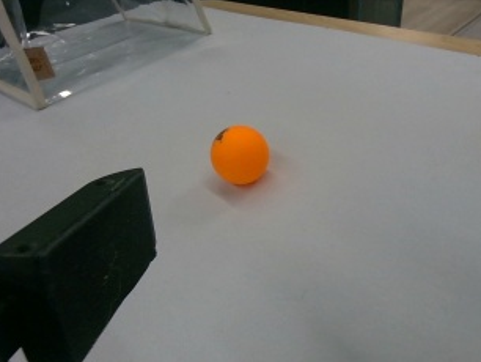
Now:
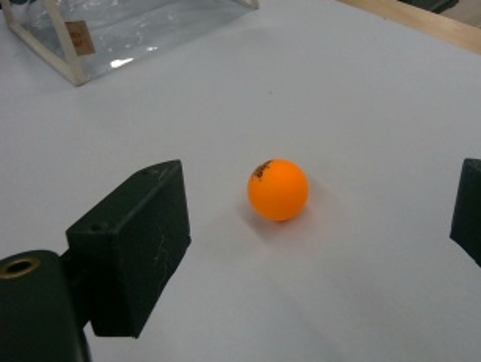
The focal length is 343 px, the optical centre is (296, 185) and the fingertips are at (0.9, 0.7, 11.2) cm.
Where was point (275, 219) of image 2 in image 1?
[240, 183]
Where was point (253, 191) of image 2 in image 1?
[215, 153]
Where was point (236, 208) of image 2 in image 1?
[203, 182]
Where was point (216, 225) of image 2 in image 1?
[184, 199]
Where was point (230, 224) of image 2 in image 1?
[197, 195]
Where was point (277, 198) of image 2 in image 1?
[238, 156]
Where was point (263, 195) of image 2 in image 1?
[223, 154]
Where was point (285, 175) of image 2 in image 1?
[245, 137]
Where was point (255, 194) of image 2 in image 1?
[216, 155]
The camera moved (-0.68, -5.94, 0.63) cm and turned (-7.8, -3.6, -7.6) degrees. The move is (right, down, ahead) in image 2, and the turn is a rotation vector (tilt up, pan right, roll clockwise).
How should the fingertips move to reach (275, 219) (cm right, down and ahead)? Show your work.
Match in image 1: (240, 183)
Lens distortion: small
Without the rotation = (240, 183) rotated by (7.8, 3.6, 7.6) degrees = (265, 130)
Shift in y = 130 − 219 = -89 px
Pixels from centre = 130 − 185 = -55 px
Depth = (focal length × move down − pixels from centre × move ahead) / shift = (343 × (-5.94) − (-55) × 0.63) / (-89) = (-2037.42 − (-34.65)) / (-89) = -2002.77 / (-89) = 22.5 cm
Right of the camera = (x − centre x) × depth / focal length = (275 − 296) × 22.5 / 343 = -1.4 cm
Down from the camera = (y − centre y) × depth / focal length = (219 − 185) × 22.5 / 343 = 2.2 cm
From the fingertips = (right, down, depth) − fingertips = (-1.4, 2.2, 22.5) − (0.9, 0.7, 11.2) = (-2.3, 1.5, 11.3) cm
If I closed now, would that point be between the fingertips? no
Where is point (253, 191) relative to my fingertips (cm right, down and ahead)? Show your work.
Match in image 1: (215, 153)
Lens distortion: small
Without the rotation = (215, 153) rotated by (7.8, 3.6, 7.6) degrees = (244, 97)
Shift in y = 97 − 191 = -94 px
Pixels from centre = 97 − 185 = -88 px
Depth = (focal length × move down − pixels from centre × move ahead) / shift = (343 × (-5.94) − (-88) × 0.63) / (-94) = (-2037.42 − (-55.44)) / (-94) = -1981.98 / (-94) = 21.1 cm
Right of the camera = (x − centre x) × depth / focal length = (253 − 296) × 21.1 / 343 = -2.6 cm
Down from the camera = (y − centre y) × depth / focal length = (191 − 185) × 21.1 / 343 = 0.4 cm
From the fingertips = (right, down, depth) − fingertips = (-2.6, 0.4, 21.1) − (0.9, 0.7, 11.2) = (-3.5, -0.3, 9.9) cm
If I closed now, would that point be between the fingertips? no
